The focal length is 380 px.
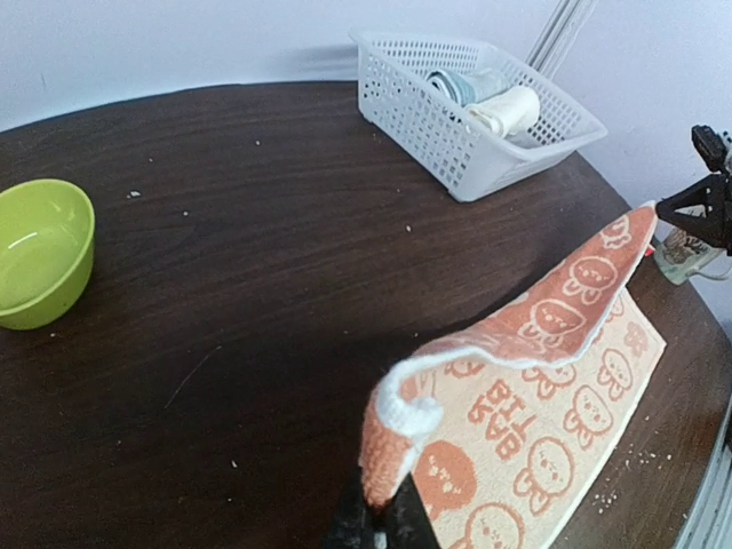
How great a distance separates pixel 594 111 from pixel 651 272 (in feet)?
1.272

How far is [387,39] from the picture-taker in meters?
0.412

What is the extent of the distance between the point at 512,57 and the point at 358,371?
1.909 feet

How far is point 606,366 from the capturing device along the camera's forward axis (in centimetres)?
33.7

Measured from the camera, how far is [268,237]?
0.988 ft

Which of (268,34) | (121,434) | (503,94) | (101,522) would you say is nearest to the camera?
(101,522)

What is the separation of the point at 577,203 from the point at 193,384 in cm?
54.7

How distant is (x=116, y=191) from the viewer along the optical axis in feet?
0.909

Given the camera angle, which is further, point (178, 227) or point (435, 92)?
point (435, 92)

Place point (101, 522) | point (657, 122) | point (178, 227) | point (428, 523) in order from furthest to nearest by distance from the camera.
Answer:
point (657, 122)
point (178, 227)
point (101, 522)
point (428, 523)

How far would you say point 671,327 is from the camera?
429 millimetres

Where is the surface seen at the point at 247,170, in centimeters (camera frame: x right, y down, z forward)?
(-12.1, -10.8, 33.9)

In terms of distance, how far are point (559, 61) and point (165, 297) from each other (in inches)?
34.39

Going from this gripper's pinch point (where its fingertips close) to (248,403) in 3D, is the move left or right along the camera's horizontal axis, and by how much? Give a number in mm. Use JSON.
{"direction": "left", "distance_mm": 80}

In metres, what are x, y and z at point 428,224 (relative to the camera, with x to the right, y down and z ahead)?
(0.051, -0.060, 0.371)

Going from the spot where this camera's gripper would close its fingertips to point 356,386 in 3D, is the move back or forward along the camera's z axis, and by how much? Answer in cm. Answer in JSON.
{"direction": "forward", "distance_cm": 15.9}

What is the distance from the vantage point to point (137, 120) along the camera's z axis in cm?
33.6

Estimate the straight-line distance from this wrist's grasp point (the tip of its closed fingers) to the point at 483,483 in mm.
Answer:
179

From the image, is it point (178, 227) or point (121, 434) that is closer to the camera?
point (121, 434)

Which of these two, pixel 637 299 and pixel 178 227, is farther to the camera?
pixel 637 299

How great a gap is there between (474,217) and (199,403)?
1.052 feet

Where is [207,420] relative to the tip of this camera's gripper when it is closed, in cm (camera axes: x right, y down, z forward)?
(-10.2, 2.8, 11.4)

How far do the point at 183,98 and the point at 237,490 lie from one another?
41.5 cm

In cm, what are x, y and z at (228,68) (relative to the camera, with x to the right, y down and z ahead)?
(-19.3, -28.4, 42.3)

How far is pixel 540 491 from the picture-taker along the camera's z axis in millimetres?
241

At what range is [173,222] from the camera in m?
0.280

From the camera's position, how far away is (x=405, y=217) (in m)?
0.367
